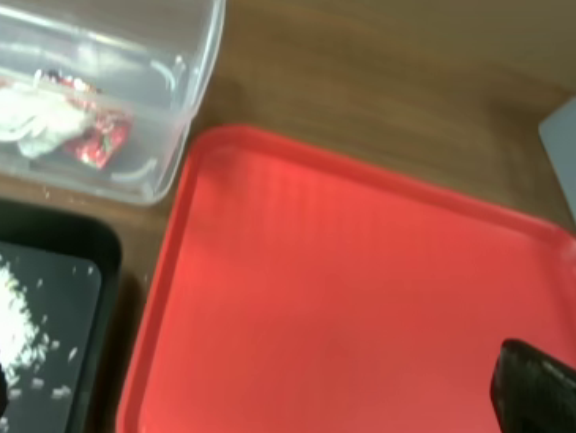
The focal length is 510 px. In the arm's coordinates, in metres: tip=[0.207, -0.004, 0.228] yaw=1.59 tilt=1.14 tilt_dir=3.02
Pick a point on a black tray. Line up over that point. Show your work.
Black tray: at (52, 240)
Where the gripper would land: below the image
Error right in the image ~ -0.068 m
Error up in the image ~ 0.150 m
Image right, in the arm's axes = (cos(yaw), sin(yaw)) = (cos(1.59), sin(1.59)) = (-0.019, 1.000)
Image up, in the arm's axes = (-sin(yaw), cos(yaw)) = (-1.000, -0.019)
Move = error right * image right + error up * image up = -0.068 * (-0.019, 1.000) + 0.150 * (-1.000, -0.019) = (-0.149, -0.071) m
Goal = tip + move = (0.207, -0.004) + (-0.149, -0.071) = (0.058, -0.075) m
Distance to move = sqrt((-0.149)**2 + (-0.071)**2) = 0.165 m
Lined up before the move (within 0.02 m)? 0.165 >= 0.02, so no
